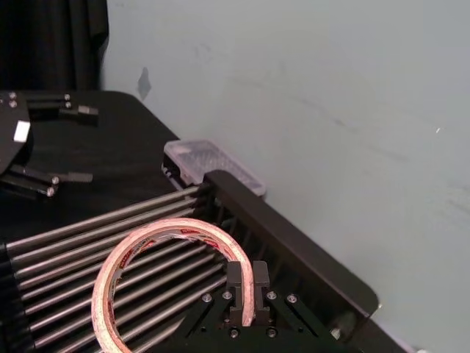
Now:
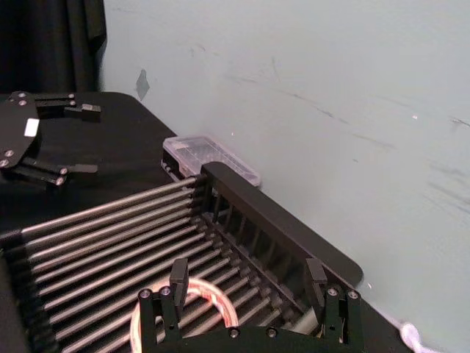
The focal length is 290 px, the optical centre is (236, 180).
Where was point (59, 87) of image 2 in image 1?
[58, 84]
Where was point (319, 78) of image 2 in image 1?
[332, 84]
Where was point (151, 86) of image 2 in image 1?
[153, 86]
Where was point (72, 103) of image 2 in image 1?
[67, 105]
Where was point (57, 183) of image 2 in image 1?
[48, 194]
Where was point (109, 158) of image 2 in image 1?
[108, 161]
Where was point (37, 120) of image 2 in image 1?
[28, 124]
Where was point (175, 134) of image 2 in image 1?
[176, 138]
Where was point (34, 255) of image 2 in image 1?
[20, 271]
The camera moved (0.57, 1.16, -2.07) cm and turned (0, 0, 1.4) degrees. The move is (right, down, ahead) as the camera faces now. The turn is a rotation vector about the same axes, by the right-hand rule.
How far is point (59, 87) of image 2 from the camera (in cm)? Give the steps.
Same point in image 1: (58, 84)
Lens distortion: small
Without the rotation = (58, 84) rotated by (0, 0, -1.4) degrees = (56, 88)
Shift in x = 56 − 59 = -3 px, too small to triangulate
Depth by eye ≈ 79.2 cm
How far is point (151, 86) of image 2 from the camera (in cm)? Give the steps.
Same point in image 1: (153, 86)
Lens distortion: small
Without the rotation = (153, 86) rotated by (0, 0, -1.4) degrees = (151, 88)
Shift in y = 88 − 86 = 2 px, too small to triangulate
Depth by eye ≈ 67.3 cm
